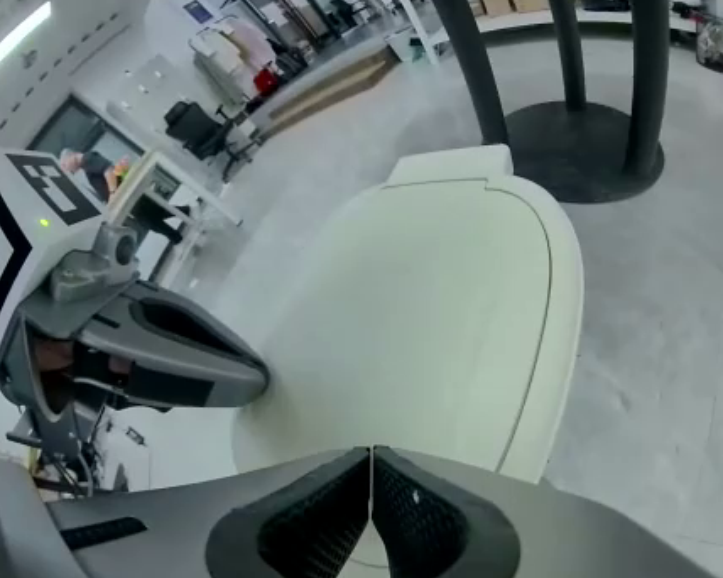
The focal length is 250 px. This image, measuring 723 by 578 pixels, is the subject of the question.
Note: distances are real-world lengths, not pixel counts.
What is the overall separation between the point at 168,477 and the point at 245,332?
0.791 metres

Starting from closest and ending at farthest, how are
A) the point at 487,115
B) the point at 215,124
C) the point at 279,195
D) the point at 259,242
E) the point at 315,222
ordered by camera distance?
the point at 487,115 → the point at 315,222 → the point at 259,242 → the point at 279,195 → the point at 215,124

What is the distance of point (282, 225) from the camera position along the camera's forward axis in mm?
1313

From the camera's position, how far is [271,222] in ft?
4.658

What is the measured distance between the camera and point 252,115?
3482 mm

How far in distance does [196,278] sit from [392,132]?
1.642m

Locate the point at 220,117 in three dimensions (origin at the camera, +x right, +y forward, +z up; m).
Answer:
(-1.780, 2.804, 2.249)

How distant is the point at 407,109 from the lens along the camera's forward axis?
129.6 centimetres

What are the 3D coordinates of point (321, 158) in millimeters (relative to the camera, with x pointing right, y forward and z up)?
(-244, 1525, 818)

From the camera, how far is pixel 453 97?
1.124 m

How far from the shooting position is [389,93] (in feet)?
5.187

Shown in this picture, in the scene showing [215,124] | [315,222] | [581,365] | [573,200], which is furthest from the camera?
[215,124]

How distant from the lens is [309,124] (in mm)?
2189

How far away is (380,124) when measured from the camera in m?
1.349

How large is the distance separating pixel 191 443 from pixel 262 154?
2.738 meters

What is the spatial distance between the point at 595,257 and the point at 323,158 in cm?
148.3

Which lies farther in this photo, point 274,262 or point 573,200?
point 274,262

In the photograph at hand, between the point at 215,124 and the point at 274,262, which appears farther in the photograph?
the point at 215,124

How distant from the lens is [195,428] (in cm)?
84.9

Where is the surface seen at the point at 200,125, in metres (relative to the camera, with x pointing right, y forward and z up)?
(-1.923, 2.604, 2.031)

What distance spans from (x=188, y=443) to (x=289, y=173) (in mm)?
1697

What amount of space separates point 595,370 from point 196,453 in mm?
1267

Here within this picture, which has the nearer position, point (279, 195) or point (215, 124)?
point (279, 195)
